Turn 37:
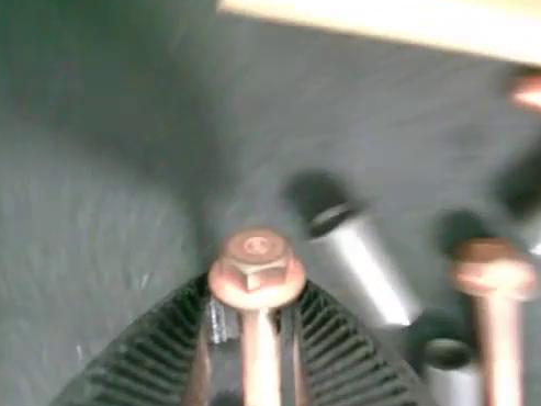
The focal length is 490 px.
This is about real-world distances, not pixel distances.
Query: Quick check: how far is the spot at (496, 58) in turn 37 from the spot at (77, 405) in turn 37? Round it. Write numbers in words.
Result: eleven centimetres
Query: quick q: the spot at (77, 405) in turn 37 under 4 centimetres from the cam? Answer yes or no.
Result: no
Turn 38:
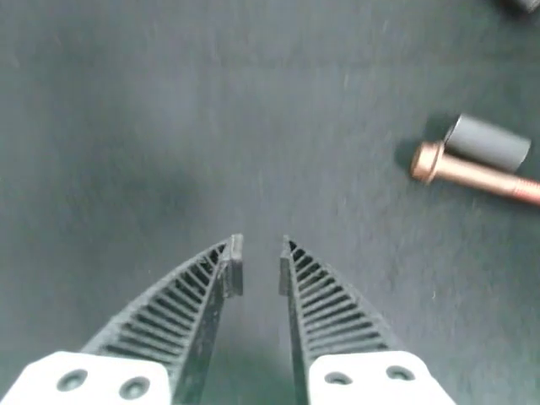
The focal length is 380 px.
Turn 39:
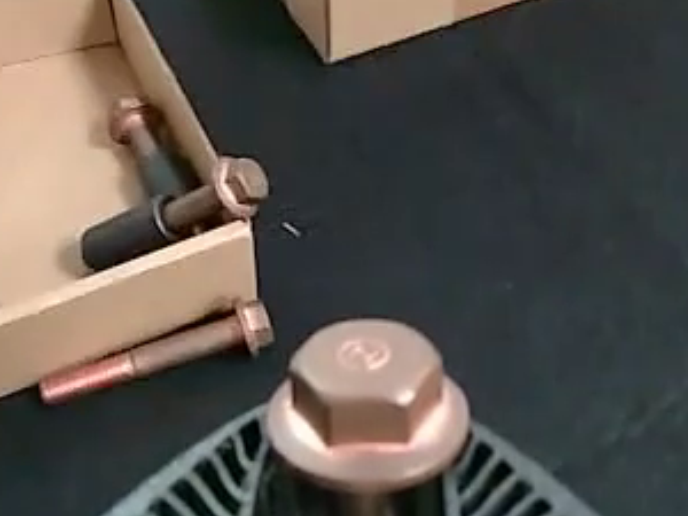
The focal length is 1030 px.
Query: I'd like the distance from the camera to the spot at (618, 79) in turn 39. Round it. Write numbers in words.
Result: forty-three centimetres
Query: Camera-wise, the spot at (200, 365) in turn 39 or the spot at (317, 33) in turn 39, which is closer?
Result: the spot at (200, 365) in turn 39
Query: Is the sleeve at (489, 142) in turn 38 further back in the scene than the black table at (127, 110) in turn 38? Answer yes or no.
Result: no
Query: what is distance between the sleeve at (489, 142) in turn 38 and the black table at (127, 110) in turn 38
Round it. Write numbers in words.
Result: nineteen centimetres
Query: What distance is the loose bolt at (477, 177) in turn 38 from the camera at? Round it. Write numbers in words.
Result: eighteen centimetres
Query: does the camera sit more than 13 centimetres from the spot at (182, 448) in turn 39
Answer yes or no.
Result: yes
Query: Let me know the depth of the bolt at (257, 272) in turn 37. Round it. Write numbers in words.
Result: eleven centimetres
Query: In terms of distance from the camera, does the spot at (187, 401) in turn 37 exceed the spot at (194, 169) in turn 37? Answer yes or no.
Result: no
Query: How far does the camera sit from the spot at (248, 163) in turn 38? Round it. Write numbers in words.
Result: twenty-one centimetres
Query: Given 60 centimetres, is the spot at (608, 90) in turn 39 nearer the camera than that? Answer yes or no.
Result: yes
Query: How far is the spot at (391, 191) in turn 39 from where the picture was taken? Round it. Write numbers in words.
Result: forty centimetres
